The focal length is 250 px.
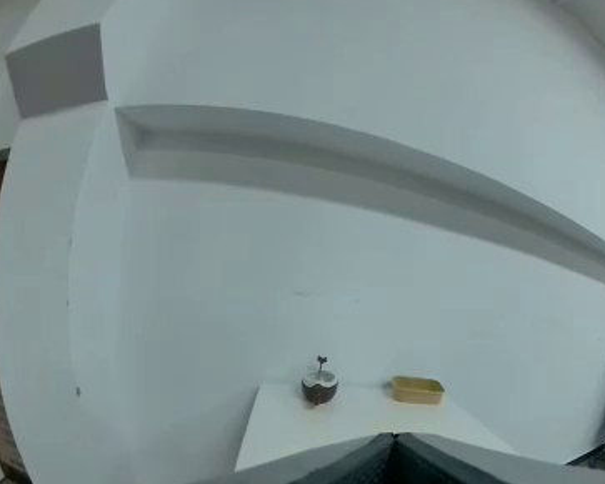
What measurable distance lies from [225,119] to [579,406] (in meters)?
2.20

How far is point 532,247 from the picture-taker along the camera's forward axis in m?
0.79

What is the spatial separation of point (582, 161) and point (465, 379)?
44.57 inches

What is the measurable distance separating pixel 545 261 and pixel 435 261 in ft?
1.98

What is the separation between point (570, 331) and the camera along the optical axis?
2.415 ft

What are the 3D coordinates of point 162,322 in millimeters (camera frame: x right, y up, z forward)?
(-444, -223, 762)

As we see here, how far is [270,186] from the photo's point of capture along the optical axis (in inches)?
31.92

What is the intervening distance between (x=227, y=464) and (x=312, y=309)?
64.3cm

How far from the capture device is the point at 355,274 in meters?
0.78

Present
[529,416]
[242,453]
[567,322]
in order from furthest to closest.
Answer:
[567,322], [529,416], [242,453]

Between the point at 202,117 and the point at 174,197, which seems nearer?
the point at 202,117

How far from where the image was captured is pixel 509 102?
71.1 cm

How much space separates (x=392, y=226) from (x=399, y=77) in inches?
18.28

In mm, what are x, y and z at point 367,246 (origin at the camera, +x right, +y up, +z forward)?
(200, -9, 785)

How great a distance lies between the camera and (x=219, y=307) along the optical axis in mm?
767

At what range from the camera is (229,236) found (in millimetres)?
794

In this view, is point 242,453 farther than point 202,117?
No

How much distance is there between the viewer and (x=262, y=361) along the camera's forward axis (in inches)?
29.26

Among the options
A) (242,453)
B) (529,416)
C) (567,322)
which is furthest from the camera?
(567,322)

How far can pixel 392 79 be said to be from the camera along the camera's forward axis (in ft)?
2.30

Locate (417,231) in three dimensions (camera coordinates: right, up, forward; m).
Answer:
(0.374, 0.049, 0.792)

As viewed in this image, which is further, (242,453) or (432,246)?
(432,246)

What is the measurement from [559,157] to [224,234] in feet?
4.15
